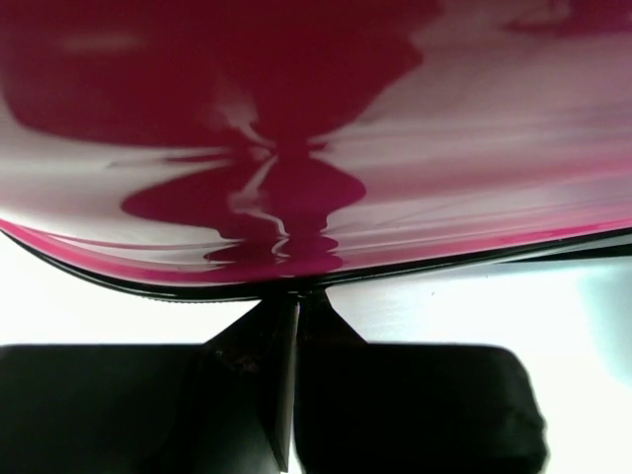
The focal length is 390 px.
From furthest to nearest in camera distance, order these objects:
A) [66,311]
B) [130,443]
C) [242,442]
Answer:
1. [66,311]
2. [242,442]
3. [130,443]

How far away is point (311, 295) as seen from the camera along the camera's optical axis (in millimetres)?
122

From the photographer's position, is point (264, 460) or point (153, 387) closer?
point (153, 387)

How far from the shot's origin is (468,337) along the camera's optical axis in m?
0.249

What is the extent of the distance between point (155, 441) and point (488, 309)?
258mm

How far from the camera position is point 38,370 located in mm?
33

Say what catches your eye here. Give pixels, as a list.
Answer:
- pink shell (444, 148)

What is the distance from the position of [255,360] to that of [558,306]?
10.41 inches

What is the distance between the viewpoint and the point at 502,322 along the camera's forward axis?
0.255 m

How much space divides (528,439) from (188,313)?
21.4 centimetres

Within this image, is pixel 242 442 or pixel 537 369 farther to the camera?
pixel 537 369

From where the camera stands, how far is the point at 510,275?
0.854 feet

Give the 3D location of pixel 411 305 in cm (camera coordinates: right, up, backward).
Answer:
(6.0, -4.1, -24.5)

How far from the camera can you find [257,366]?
0.063 meters

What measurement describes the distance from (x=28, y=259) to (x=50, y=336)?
0.044 metres

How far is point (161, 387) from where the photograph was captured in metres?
0.033

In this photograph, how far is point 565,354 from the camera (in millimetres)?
259

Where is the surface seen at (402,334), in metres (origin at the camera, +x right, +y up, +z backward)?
(0.054, -0.058, -0.242)
